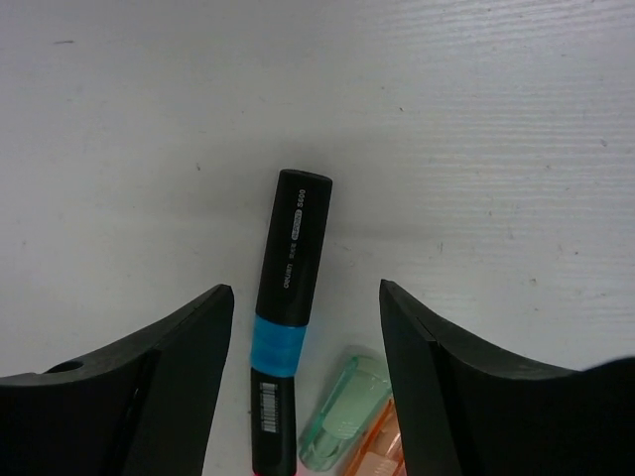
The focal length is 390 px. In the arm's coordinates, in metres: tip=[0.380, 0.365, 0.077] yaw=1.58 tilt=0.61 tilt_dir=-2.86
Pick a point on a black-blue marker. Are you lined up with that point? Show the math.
Black-blue marker: at (303, 192)
Going straight down, the gripper lands at: (322, 261)
Offset right in the picture ≈ -0.007 m
Offset up in the picture ≈ 0.033 m
Picture right, in the arm's axes = (cos(yaw), sin(yaw)) = (cos(1.58), sin(1.58)) = (-0.009, 1.000)
Picture up, in the arm's axes = (-sin(yaw), cos(yaw)) = (-1.000, -0.009)
Move = offset right × picture right + offset up × picture up = -0.007 × (-0.009, 1.000) + 0.033 × (-1.000, -0.009) = (-0.033, -0.007) m
Goal = tip + move = (0.380, 0.365) + (-0.033, -0.007) = (0.347, 0.358) m
Distance to move = √((-0.033)² + (-0.007)²) = 0.034 m
Lined up (within 0.02 m)? 0.034 ≥ 0.02, so no
